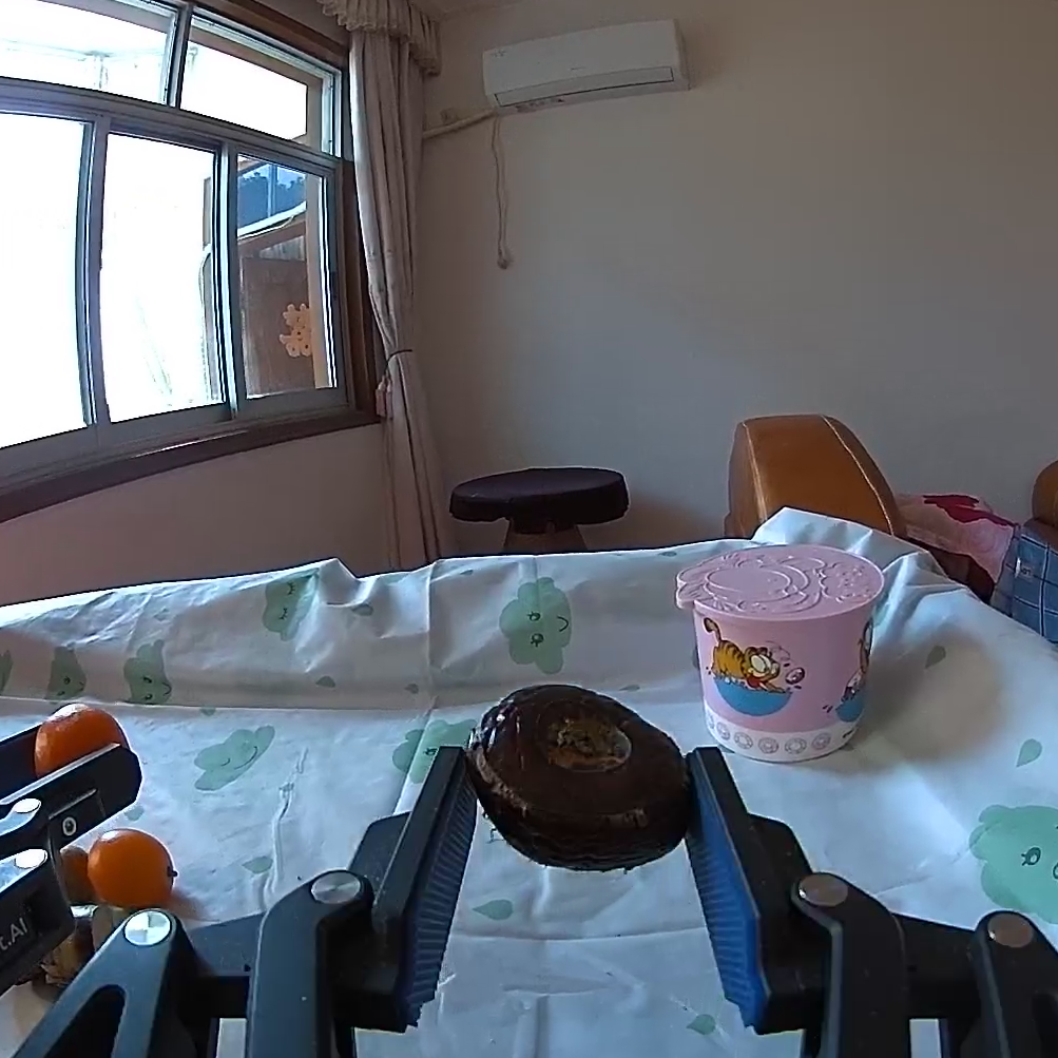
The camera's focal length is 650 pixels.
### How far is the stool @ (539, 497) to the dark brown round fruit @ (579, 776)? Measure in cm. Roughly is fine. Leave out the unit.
197

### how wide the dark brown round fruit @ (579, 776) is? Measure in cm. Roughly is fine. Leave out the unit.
4

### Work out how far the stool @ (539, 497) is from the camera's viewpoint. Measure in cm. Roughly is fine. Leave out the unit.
205

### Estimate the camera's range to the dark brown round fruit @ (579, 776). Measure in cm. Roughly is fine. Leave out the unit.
11

